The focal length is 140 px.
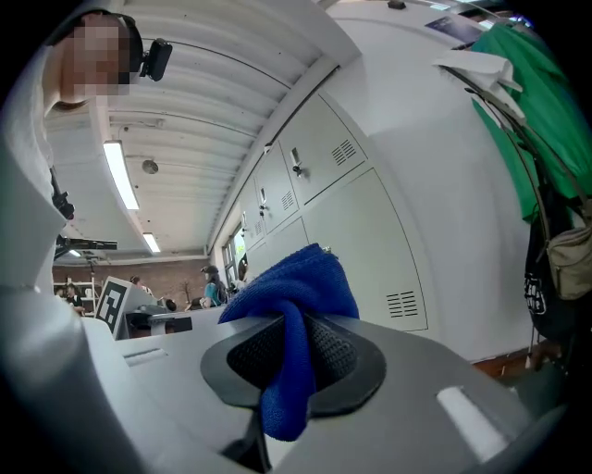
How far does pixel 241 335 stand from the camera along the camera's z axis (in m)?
0.06

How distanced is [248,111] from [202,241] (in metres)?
3.78

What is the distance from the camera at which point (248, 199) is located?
35.22 inches

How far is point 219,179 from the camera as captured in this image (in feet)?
6.48

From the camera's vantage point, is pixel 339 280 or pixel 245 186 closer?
pixel 339 280

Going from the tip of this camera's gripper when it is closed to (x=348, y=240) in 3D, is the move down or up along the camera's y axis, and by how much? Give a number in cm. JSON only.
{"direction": "up", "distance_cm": 4.8}

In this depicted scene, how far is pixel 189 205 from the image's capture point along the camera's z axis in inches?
87.31

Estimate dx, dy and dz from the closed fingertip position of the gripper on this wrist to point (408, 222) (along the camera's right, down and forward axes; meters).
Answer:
(0.260, -0.089, 0.160)

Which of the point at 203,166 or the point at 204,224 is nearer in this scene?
the point at 203,166

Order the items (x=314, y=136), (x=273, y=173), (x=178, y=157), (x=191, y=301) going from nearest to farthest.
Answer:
(x=314, y=136)
(x=273, y=173)
(x=178, y=157)
(x=191, y=301)

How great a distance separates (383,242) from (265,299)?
0.32 m

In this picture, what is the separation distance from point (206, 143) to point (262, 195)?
143.5 cm

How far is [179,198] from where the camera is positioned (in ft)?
6.48

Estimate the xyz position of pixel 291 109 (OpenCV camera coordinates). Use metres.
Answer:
(-0.050, -1.356, 1.164)

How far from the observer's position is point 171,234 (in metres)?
2.81

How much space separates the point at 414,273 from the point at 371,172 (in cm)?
27.2

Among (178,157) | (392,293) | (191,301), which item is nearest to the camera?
(392,293)

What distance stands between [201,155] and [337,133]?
1.91 m

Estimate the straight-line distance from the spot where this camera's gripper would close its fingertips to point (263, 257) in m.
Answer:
0.67

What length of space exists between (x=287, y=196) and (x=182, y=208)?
2730 mm

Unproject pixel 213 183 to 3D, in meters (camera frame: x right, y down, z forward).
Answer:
(-1.369, -0.897, 2.011)

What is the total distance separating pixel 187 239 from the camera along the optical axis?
3312 mm

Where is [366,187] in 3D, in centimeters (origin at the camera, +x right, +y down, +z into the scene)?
(18.7, -13.6, 33.8)

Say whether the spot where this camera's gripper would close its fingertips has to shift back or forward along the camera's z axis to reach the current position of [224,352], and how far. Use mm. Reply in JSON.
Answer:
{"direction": "back", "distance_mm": 61}

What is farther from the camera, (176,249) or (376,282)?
(176,249)

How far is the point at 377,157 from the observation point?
0.31 meters

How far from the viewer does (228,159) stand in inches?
66.75
